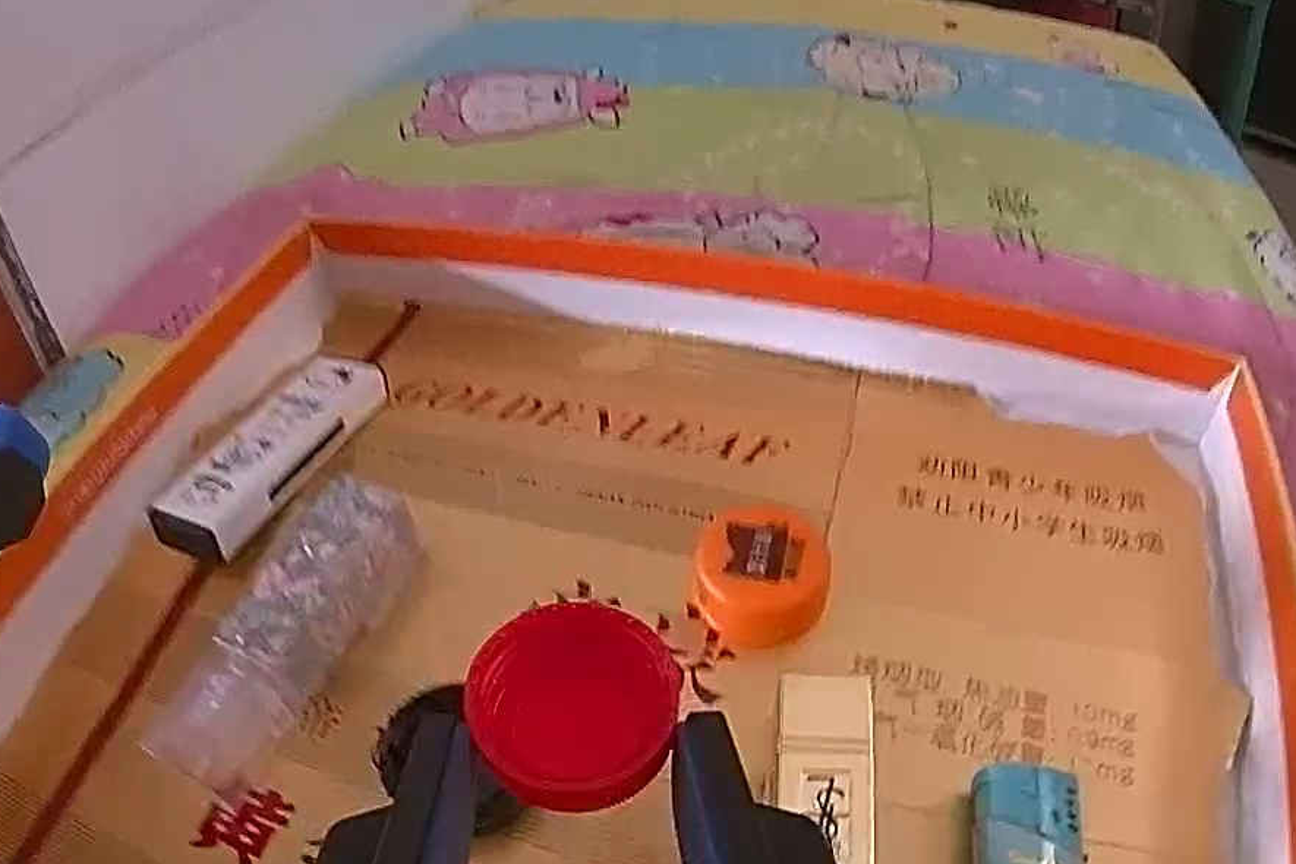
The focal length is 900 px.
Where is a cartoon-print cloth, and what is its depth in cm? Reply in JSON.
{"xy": [1006, 155], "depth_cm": 35.8}
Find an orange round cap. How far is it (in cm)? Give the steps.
Pixel: (762, 565)
Endpoints: (762, 505), (762, 648)
Span in pixels = 648 − 505 = 143 px
Real span ≈ 3.1 cm
Distance from the camera = focal length × real span / span in pixels = 900 × 3.1 / 143 = 19.5 cm
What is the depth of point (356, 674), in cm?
19.7
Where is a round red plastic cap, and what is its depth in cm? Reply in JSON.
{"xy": [574, 690], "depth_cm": 12.7}
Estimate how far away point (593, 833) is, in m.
0.168
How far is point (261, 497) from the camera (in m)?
0.219
